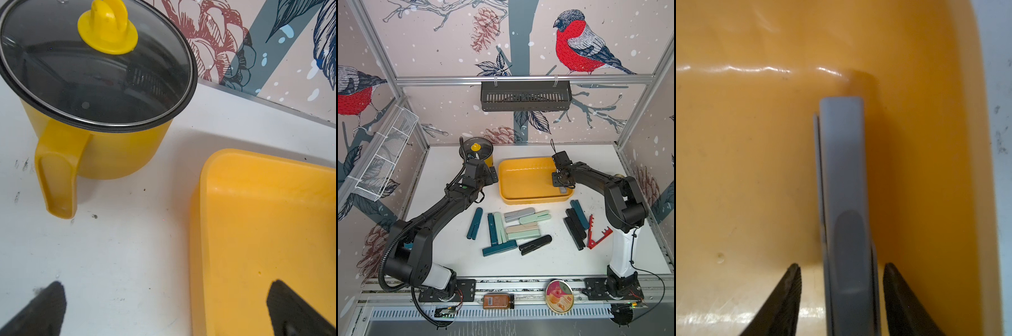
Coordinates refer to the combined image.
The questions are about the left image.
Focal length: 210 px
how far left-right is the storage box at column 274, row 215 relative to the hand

Measured left/right from the fingertips, the storage box at column 274, row 215 sits 16.0 cm to the right.

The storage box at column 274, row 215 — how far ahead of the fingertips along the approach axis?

The gripper's remaining advance to be level with the storage box at column 274, row 215 is 18.9 cm.

